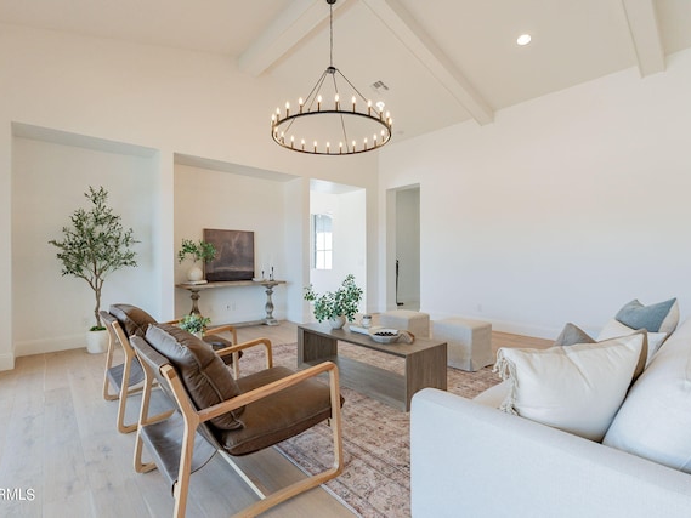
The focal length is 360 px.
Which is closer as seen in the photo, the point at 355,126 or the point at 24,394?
the point at 24,394

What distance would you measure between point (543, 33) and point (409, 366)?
13.2 feet

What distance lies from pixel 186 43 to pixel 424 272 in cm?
515

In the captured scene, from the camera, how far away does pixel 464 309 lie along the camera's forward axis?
20.0ft

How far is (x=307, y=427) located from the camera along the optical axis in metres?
1.89

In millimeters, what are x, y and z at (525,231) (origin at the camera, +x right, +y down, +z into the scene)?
(2645, -411, 5376)

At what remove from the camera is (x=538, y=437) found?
1.08m

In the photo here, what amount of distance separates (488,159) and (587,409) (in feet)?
17.2

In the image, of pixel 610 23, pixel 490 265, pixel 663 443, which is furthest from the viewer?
pixel 490 265

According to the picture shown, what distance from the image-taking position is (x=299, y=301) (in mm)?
6320

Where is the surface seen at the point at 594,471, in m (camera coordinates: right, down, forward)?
(0.66, 0.56, 0.97)

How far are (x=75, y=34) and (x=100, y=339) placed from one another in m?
3.58

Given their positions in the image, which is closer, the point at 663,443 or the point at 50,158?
the point at 663,443

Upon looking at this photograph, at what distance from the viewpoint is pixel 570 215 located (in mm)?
4941

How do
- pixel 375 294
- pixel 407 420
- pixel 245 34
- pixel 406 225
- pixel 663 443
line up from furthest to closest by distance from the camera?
1. pixel 406 225
2. pixel 375 294
3. pixel 245 34
4. pixel 407 420
5. pixel 663 443

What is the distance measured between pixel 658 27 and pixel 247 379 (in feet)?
17.5

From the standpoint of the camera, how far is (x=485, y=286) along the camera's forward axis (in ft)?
19.2

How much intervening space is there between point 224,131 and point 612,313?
580cm

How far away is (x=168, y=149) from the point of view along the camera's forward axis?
4.75 metres

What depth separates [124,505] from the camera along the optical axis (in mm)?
1766

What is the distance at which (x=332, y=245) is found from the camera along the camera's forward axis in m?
8.75

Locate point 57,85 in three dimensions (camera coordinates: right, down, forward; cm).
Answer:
(-323, -195, 395)

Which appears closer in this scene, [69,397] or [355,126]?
[69,397]
